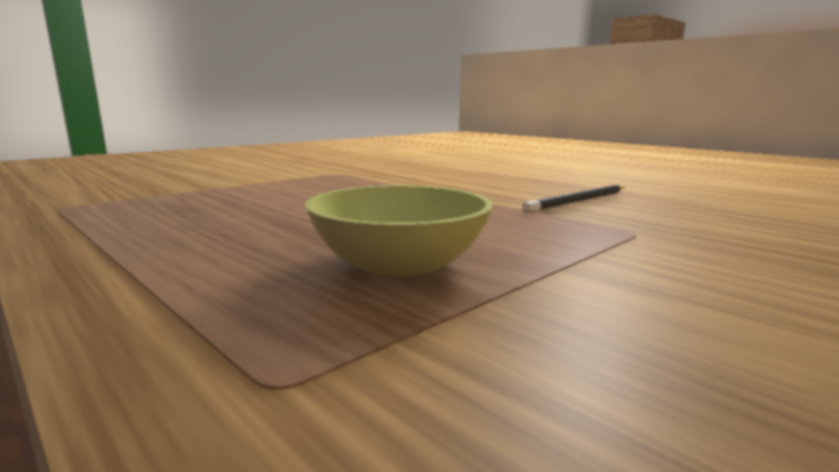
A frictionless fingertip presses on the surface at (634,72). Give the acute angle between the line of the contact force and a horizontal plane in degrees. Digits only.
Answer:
0
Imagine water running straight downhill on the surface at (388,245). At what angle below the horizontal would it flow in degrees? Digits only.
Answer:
65
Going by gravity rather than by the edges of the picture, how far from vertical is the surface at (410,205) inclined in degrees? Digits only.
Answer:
25
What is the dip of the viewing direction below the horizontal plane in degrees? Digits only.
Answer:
16
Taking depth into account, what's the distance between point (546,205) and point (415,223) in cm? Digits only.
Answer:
19.0
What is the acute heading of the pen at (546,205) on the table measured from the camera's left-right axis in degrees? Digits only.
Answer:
39
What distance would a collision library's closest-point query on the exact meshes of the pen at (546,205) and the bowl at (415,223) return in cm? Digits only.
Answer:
9.9
